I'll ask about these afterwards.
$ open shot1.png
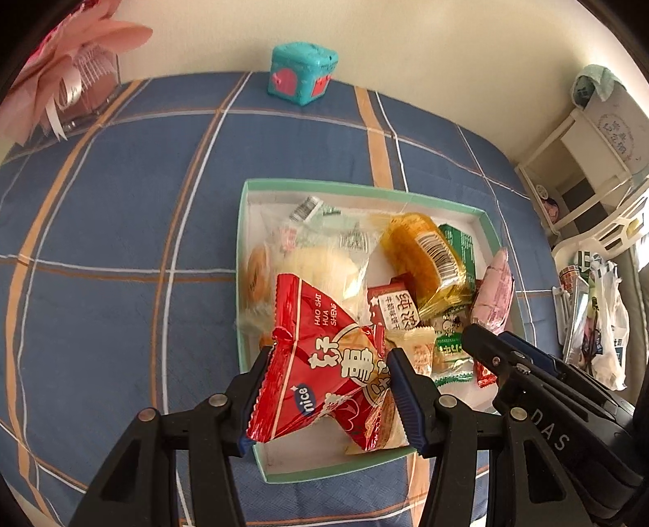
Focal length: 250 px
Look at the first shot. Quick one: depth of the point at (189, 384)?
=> approximately 150 mm
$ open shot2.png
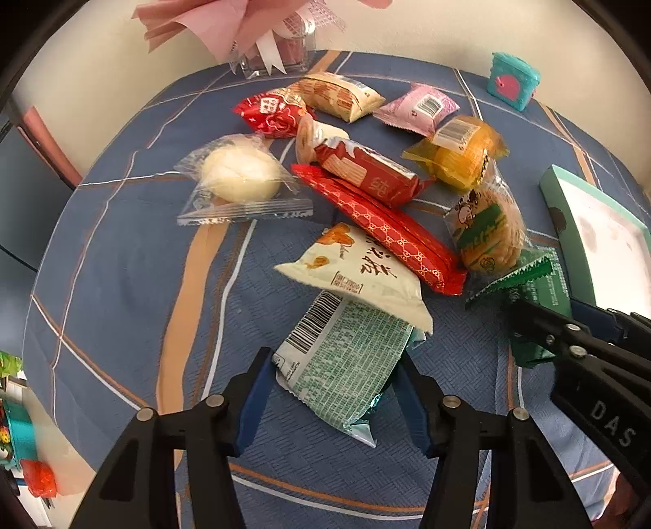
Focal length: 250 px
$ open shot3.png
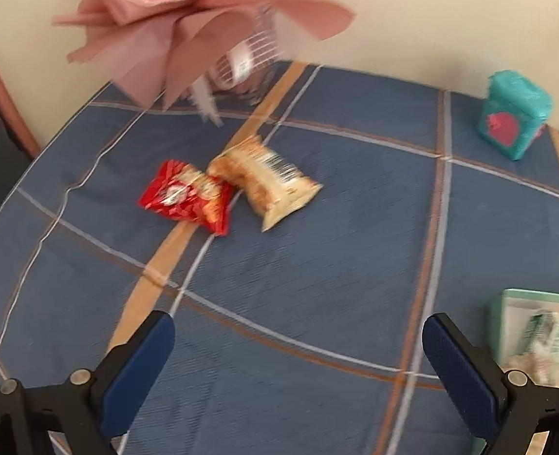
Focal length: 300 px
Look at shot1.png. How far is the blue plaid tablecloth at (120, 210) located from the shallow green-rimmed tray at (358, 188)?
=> approximately 240 mm
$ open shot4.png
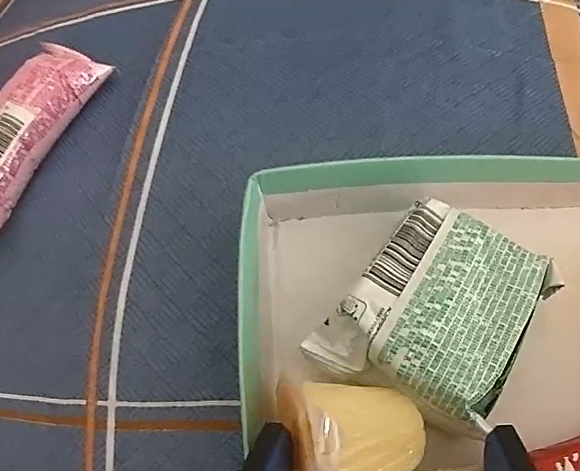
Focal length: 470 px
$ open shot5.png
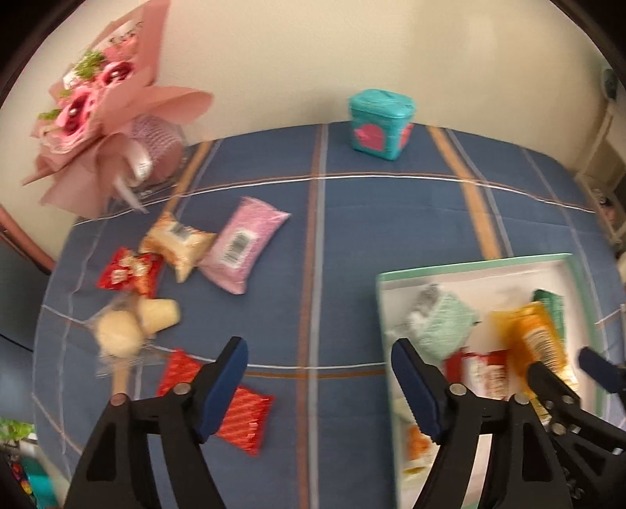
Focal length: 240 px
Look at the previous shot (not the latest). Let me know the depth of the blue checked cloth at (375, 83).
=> approximately 204 mm
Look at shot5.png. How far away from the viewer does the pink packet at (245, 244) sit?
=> approximately 225 mm
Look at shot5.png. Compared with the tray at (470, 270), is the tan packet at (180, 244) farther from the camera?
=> yes
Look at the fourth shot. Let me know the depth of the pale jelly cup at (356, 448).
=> approximately 107 mm
